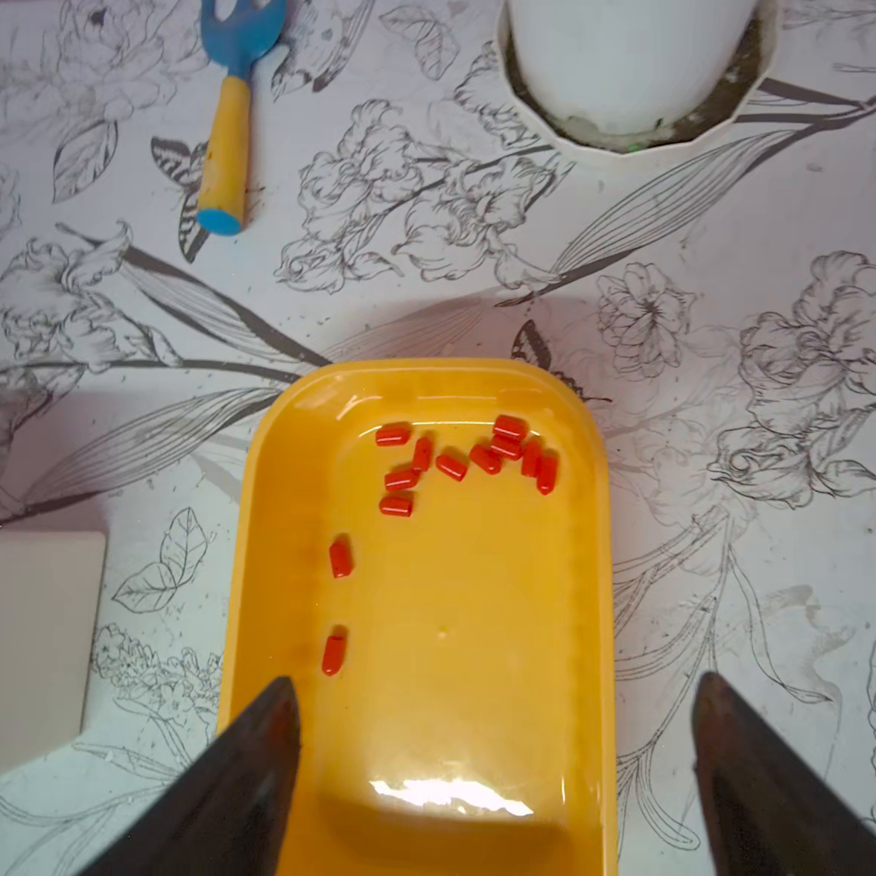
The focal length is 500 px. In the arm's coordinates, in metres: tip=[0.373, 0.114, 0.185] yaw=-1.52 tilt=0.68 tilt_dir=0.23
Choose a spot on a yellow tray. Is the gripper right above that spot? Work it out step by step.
Yellow tray: at (458, 731)
Where the gripper would land: (540, 597)
Offset right in the picture ≈ -0.043 m
Offset up in the picture ≈ -0.064 m
Picture right, in the arm's axes = (cos(yaw), sin(yaw)) = (cos(-1.52), sin(-1.52)) = (0.051, -0.999)
Picture up, in the arm's axes = (-sin(yaw), cos(yaw)) = (0.999, 0.051)
Move = offset right × picture right + offset up × picture up = -0.043 × (0.051, -0.999) + (-0.064) × (0.999, 0.051) = (-0.066, 0.040) m
Goal = tip + move = (0.373, 0.114) + (-0.066, 0.040) = (0.307, 0.154) m
Length of the move = √((-0.066)² + 0.040²) = 0.077 m
Lined up (within 0.02 m)? 0.077 ≥ 0.02, so no
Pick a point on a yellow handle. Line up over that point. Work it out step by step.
Yellow handle: at (225, 170)
Where the gripper would land: (540, 597)
Offset right in the picture ≈ -0.192 m
Offset up in the picture ≈ 0.235 m
Picture right, in the arm's axes = (cos(yaw), sin(yaw)) = (cos(-1.52), sin(-1.52)) = (0.051, -0.999)
Picture up, in the arm's axes = (-sin(yaw), cos(yaw)) = (0.999, 0.051)
Move = offset right × picture right + offset up × picture up = -0.192 × (0.051, -0.999) + 0.235 × (0.999, 0.051) = (0.225, 0.204) m
Goal = tip + move = (0.373, 0.114) + (0.225, 0.204) = (0.598, 0.318) m
Length of the move = √(0.225² + 0.204²) = 0.304 m
Lined up to begin with (within 0.02 m)? 0.304 ≥ 0.02, so no
